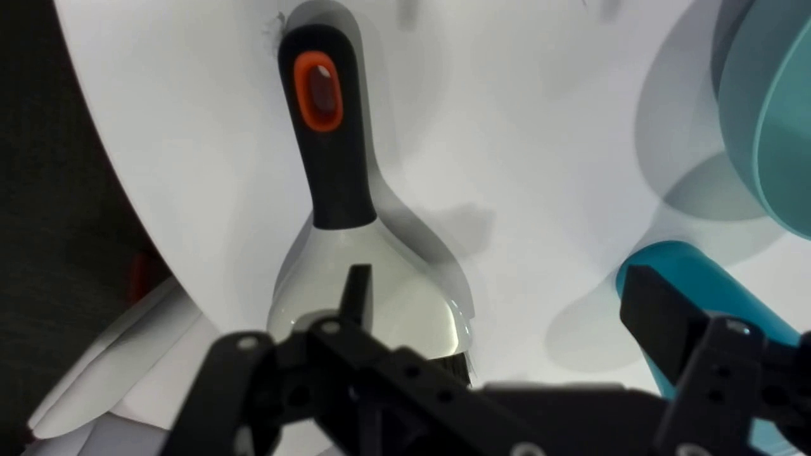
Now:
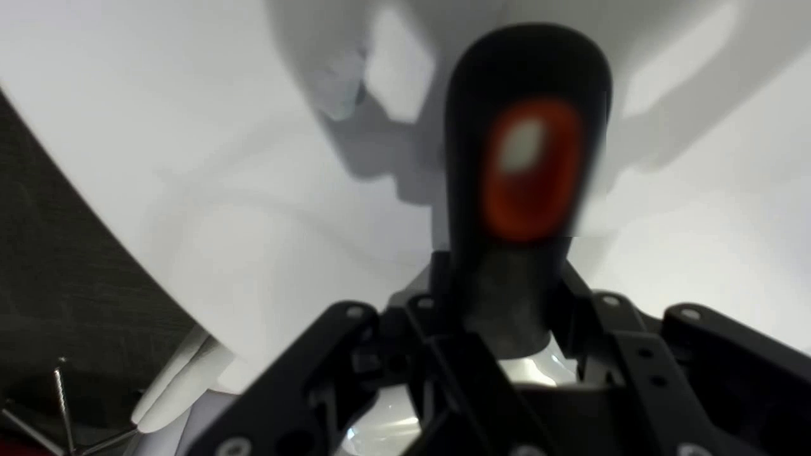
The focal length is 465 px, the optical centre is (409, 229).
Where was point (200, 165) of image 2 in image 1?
[161, 86]
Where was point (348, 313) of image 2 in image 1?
on the gripper
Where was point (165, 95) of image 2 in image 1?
[148, 34]
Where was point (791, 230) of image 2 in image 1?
[543, 185]
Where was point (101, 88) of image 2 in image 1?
[110, 24]
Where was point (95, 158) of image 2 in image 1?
[93, 70]
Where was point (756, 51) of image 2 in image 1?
[486, 54]
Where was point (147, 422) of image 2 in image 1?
[47, 424]
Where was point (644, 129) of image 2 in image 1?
[436, 96]
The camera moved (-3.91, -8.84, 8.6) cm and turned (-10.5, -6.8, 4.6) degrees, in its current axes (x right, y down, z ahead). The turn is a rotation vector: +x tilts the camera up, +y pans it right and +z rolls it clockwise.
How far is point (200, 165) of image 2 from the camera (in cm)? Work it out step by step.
In image 1: (161, 86)
Lens distortion: small
Corrected for the turn = (161, 86) rotated by (10.5, 6.8, -4.6) degrees = (199, 17)
Disparity in y = 17 - 165 = -148 px
Pixels from centre = 17 - 229 = -212 px
Depth = (focal length × move down - pixels from centre × move ahead) / disparity = (465 × (-8.84) - (-212) × 8.6) / (-148) = (-4110.6 - (-1823.2)) / (-148) = -2287.4 / (-148) = 15.5 cm
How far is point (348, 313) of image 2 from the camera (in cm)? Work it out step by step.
In image 1: it moves with the camera, so can't triangulate
Depth ≈ 11.8 cm
